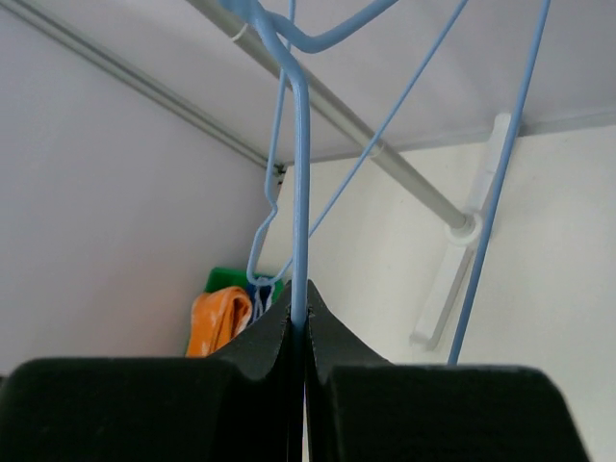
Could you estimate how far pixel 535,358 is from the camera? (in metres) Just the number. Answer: 0.440
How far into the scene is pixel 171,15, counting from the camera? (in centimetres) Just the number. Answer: 54.5
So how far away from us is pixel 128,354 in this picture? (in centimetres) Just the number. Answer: 74.6
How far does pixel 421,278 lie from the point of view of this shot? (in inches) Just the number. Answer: 22.7
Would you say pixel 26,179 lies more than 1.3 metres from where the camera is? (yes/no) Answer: no
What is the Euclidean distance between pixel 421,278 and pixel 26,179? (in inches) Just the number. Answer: 26.1
